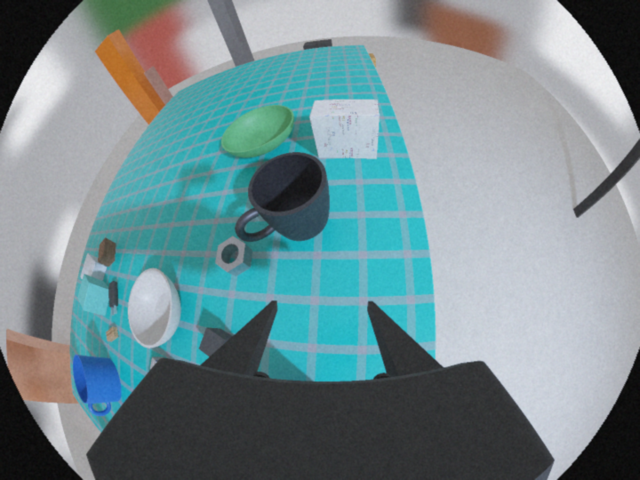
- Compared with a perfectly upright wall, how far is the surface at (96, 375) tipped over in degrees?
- approx. 0°
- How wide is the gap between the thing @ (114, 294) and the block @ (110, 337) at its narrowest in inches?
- approx. 1in
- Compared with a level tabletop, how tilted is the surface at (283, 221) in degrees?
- approx. 89°
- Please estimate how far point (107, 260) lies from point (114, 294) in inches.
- approx. 4in
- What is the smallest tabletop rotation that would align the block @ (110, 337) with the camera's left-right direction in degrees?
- approx. 29°
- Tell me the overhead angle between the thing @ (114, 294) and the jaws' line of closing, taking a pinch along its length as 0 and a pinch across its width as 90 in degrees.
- approx. 66°
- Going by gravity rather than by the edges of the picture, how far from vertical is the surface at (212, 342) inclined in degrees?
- approx. 90°
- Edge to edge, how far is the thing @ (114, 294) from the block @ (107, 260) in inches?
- approx. 2in
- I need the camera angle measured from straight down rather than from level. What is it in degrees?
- approx. 25°
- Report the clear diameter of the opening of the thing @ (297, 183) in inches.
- approx. 3in
